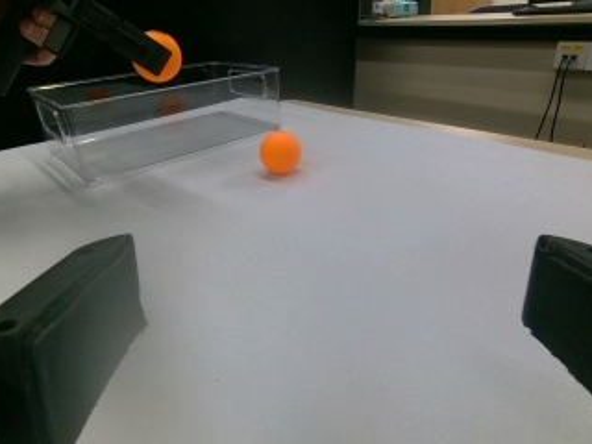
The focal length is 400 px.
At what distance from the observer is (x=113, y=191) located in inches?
14.89

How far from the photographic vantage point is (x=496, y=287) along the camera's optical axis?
0.223m

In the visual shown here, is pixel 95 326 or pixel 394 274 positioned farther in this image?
pixel 394 274

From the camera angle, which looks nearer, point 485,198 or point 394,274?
point 394,274

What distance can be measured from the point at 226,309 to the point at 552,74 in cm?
150.2

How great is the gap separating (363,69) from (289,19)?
2.250ft

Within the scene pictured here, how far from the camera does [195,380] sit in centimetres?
17.9

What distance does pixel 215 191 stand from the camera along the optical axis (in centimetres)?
36.5

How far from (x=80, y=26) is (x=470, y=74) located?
150.2cm

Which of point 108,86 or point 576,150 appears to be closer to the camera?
point 576,150

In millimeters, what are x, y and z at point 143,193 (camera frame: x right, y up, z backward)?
(-141, 27, -371)

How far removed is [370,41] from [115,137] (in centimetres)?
157.9

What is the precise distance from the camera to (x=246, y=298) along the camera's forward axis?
22.8 centimetres

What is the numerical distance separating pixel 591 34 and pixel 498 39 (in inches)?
10.53

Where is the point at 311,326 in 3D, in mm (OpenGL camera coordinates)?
(8, -53, -205)

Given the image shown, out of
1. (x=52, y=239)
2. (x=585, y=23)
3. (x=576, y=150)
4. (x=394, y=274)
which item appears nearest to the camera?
(x=394, y=274)

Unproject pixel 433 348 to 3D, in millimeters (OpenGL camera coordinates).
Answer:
(64, -59, -188)

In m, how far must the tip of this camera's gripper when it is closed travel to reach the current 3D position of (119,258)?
0.054

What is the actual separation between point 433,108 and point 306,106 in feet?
3.862

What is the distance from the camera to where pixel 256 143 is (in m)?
0.482

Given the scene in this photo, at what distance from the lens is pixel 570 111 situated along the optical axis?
1325mm

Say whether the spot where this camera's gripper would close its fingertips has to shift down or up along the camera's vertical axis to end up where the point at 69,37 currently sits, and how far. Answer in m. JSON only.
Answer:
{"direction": "up", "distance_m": 0.142}

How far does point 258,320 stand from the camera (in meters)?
0.211

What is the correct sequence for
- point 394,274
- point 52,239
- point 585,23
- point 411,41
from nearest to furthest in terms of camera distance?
point 394,274 → point 52,239 → point 585,23 → point 411,41

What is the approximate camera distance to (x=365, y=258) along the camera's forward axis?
0.846 feet

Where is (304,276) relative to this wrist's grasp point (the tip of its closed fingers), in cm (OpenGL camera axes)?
(-0.3, -2.7, -13.2)

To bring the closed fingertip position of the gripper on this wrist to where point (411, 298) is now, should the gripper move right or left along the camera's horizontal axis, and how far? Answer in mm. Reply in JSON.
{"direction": "right", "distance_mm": 55}
